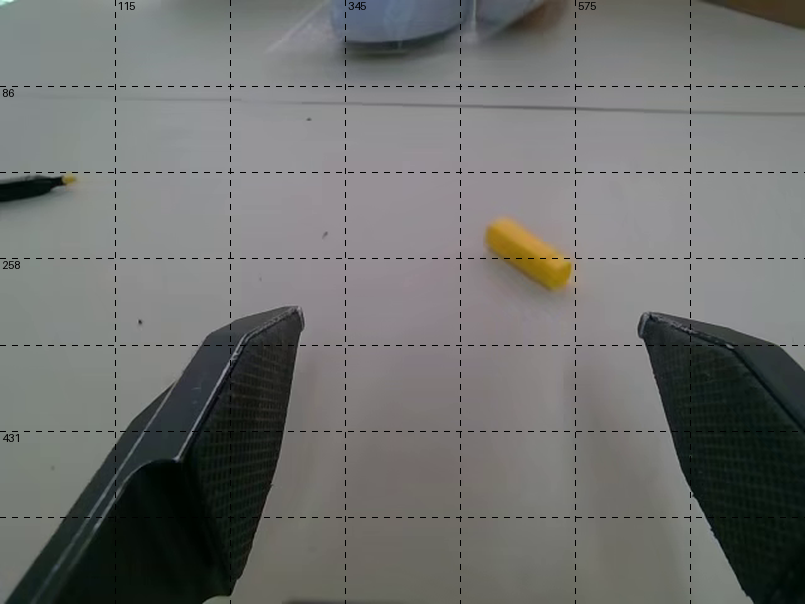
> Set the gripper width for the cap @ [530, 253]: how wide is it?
1.3 centimetres
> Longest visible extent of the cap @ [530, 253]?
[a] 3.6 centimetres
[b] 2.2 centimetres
[a]
